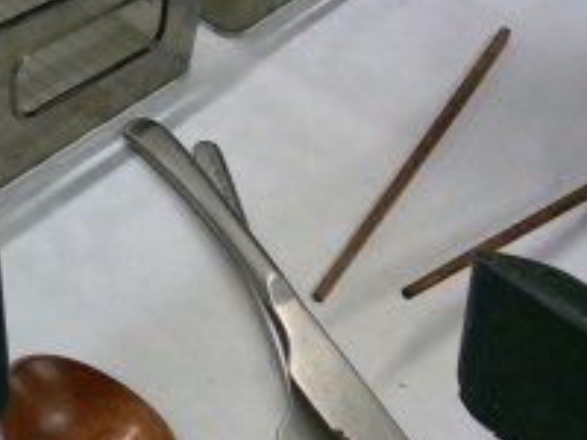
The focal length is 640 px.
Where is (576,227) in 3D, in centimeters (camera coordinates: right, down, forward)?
(13.2, 0.4, 32.8)

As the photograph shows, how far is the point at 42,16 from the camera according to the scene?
8.25 inches

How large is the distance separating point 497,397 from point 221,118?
238 millimetres

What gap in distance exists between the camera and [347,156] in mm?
318

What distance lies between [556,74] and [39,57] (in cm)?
30.2

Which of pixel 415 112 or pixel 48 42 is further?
pixel 415 112

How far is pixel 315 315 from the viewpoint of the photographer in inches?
9.97

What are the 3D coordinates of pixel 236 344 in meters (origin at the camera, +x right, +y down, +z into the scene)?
(-0.022, 0.046, 0.235)

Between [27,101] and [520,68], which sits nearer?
[27,101]

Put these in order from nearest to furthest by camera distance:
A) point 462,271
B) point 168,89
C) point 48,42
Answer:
point 48,42 < point 462,271 < point 168,89

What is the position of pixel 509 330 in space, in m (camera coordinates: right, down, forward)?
(0.029, 0.015, 0.092)

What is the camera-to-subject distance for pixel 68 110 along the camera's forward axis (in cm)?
25.5

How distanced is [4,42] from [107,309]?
0.100 metres

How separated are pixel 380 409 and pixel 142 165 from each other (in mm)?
144

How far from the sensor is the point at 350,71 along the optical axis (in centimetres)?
36.3

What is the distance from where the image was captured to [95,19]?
0.771ft

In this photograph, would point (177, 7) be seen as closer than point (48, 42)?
No

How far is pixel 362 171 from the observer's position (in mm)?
314

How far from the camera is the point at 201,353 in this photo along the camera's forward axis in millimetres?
228

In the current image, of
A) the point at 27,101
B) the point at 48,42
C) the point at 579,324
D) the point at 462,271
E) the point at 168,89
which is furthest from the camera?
the point at 168,89

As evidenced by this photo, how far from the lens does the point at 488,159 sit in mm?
345

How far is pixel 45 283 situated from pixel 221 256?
7.1 cm

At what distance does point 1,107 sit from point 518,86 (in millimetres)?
293
